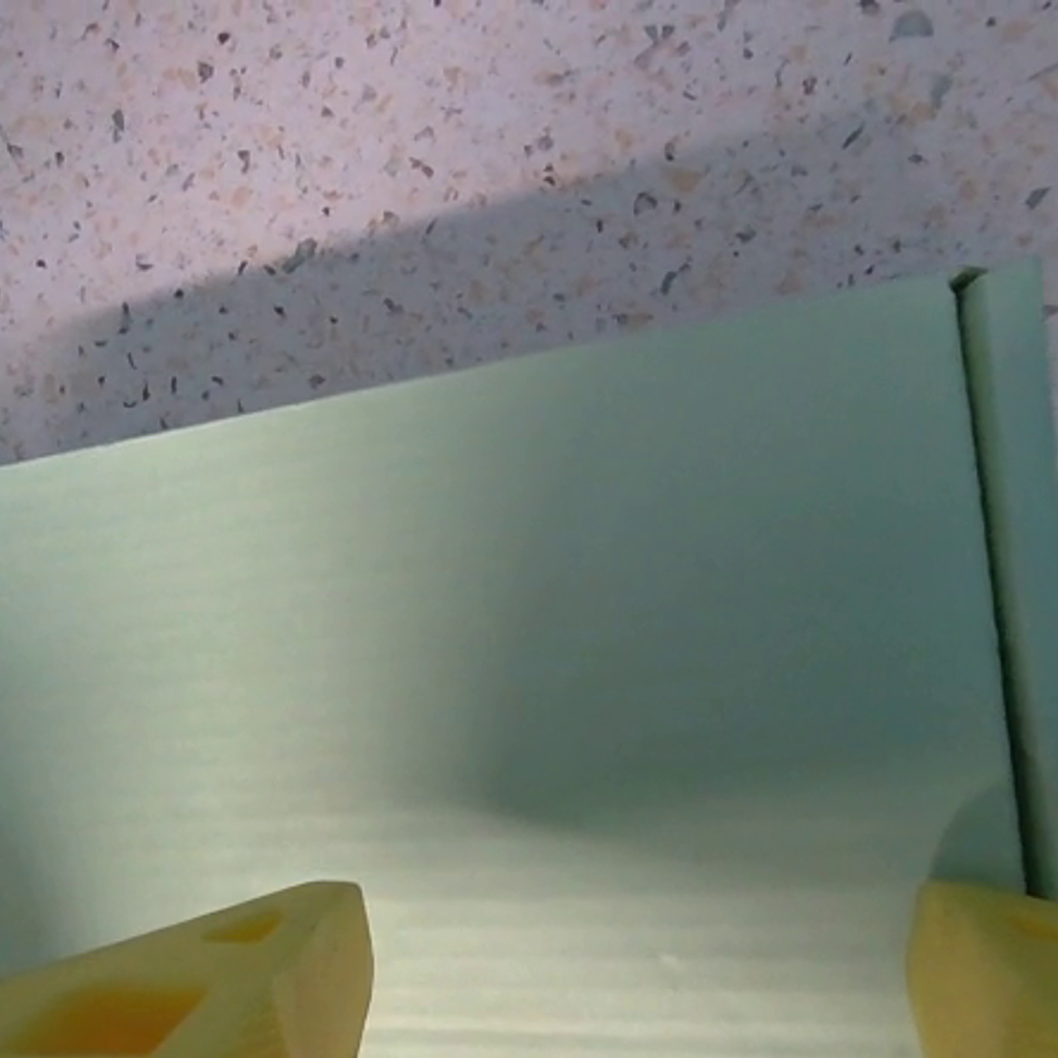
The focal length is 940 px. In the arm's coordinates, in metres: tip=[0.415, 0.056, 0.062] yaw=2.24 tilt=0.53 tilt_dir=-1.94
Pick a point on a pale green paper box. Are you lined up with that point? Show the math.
Pale green paper box: at (637, 654)
Going straight down, the gripper lands at: (660, 896)
Error right in the picture ≈ -0.002 m
Error up in the picture ≈ 0.026 m
Picture right, in the arm's axes = (cos(yaw), sin(yaw)) = (cos(2.24), sin(2.24)) = (-0.620, 0.784)
Picture up, in the arm's axes = (-sin(yaw), cos(yaw)) = (-0.784, -0.620)
Move = error right × picture right + error up × picture up = -0.002 × (-0.620, 0.784) + 0.026 × (-0.784, -0.620) = (-0.019, -0.018) m
Target = tip + move = (0.415, 0.056) + (-0.019, -0.018) = (0.396, 0.038) m
Length of the move = √((-0.019)² + (-0.018)²) = 0.026 m
Lined up (within 0.02 m)? 0.026 ≥ 0.02, so no
